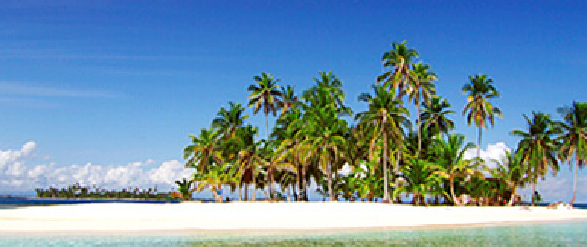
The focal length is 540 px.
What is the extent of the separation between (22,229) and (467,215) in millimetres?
32755

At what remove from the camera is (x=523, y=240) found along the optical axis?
25368mm

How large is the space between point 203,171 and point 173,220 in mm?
40562

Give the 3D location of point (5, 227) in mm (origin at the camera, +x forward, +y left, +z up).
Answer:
(29912, 15645, -5702)

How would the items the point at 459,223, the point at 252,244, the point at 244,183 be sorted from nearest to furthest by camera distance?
1. the point at 252,244
2. the point at 459,223
3. the point at 244,183

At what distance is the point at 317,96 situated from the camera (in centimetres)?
6327

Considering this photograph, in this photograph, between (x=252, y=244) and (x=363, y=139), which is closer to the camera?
(x=252, y=244)

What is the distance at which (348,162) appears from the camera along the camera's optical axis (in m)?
64.3

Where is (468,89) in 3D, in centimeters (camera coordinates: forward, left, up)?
(6591, -2152, 417)

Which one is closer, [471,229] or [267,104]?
[471,229]

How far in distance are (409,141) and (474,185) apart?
9451 mm

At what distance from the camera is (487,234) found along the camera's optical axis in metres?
29.2

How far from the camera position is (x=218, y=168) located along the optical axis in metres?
69.9

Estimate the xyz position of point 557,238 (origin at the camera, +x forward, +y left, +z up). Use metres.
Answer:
(26.56, -13.17, -5.75)

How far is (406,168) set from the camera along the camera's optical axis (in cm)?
5937

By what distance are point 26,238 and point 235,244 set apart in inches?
392

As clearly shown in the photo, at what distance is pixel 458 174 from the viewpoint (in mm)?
58163

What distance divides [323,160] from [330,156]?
243cm

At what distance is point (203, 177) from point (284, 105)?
14.3 meters

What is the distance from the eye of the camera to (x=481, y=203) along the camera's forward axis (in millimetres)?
62652

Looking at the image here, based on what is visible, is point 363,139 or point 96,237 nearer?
point 96,237

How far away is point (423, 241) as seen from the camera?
24276 millimetres

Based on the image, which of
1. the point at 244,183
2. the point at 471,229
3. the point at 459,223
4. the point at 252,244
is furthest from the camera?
the point at 244,183
